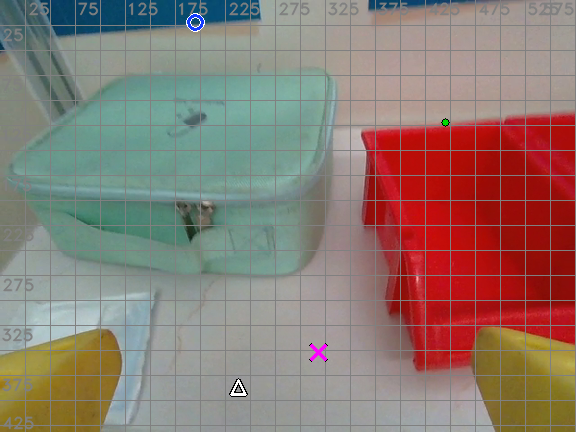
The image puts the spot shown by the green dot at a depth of 19.0 in.
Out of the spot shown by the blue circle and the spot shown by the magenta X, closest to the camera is the spot shown by the magenta X.
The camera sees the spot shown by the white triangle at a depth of 8.8 in.
